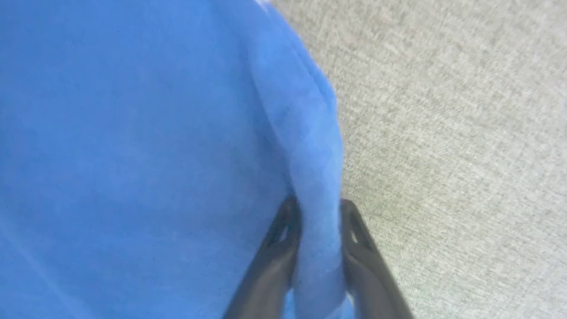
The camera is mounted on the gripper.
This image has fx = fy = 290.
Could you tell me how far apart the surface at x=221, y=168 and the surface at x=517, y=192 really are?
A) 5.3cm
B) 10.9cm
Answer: B
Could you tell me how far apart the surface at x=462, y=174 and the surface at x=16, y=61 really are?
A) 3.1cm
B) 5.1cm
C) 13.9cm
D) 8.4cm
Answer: C
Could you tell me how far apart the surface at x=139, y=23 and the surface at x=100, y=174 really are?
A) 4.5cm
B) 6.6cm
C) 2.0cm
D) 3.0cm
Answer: A
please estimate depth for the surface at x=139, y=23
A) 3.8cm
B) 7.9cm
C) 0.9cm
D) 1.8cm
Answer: B
